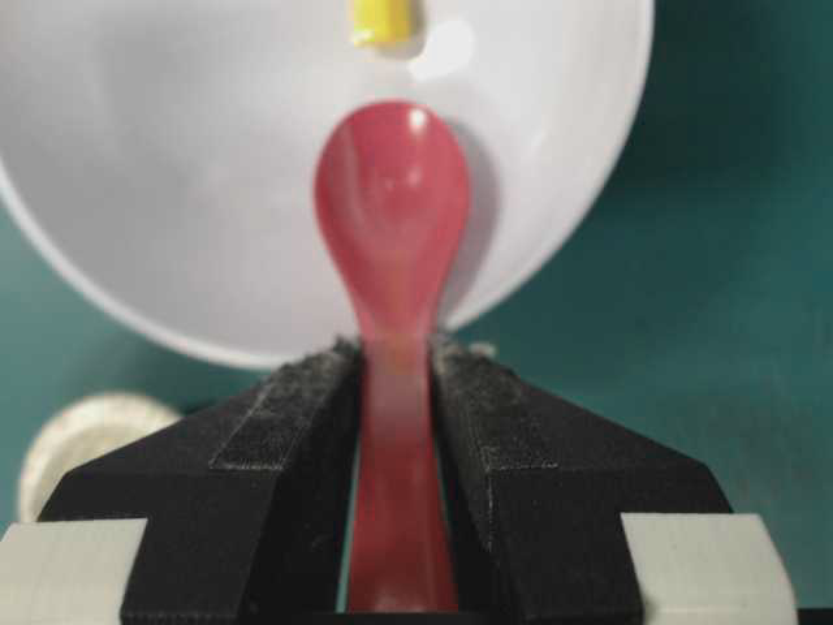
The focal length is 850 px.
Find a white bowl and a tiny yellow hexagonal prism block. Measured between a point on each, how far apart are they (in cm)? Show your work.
White bowl: at (168, 195), depth ≈ 23.5 cm
Tiny yellow hexagonal prism block: at (382, 20), depth ≈ 23.8 cm
Offset across the image ≈ 7.7 cm
Depth offset = 23.8 - 23.5 = 0.3 cm
Total distance = √(offset across the image² + depth offset²) = √(7.7² + 0.3²) = 7.7 cm
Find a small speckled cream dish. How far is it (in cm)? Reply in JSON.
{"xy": [90, 436], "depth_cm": 25.2}
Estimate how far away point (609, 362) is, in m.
0.249
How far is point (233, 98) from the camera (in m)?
0.247
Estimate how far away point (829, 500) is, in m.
0.242
